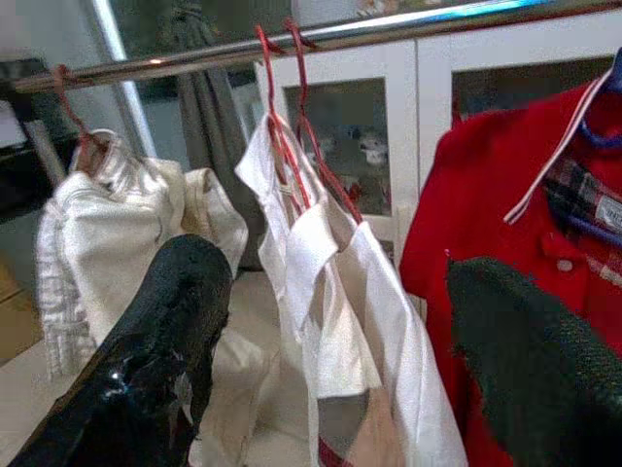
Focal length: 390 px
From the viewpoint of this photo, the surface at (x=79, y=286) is 0.405 m away.
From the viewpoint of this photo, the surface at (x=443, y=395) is 0.264 m away.
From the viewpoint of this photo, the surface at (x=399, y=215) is 0.918 m away.
